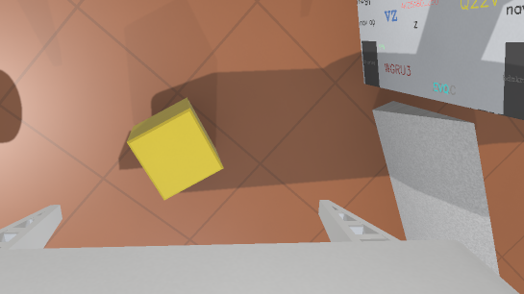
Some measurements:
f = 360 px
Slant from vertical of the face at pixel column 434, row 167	13 degrees
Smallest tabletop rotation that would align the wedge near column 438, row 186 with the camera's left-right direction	70 degrees
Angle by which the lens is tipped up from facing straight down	22 degrees
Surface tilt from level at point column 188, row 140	0 degrees
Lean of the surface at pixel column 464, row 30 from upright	0 degrees
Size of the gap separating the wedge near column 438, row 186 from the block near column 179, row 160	8 centimetres
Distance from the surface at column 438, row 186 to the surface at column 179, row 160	12 centimetres
